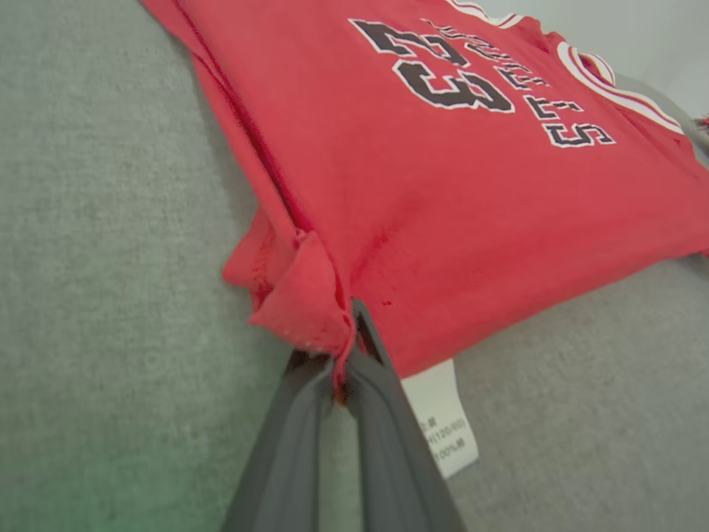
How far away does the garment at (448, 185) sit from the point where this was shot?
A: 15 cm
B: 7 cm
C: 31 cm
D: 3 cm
A

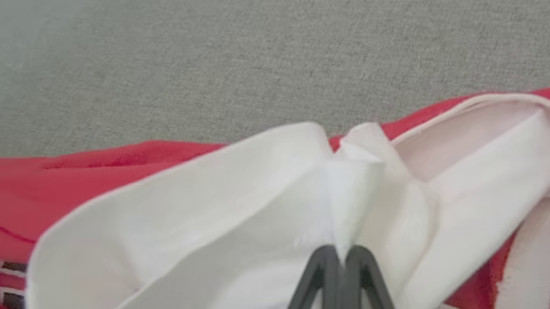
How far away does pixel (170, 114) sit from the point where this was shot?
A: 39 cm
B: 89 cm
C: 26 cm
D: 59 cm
C

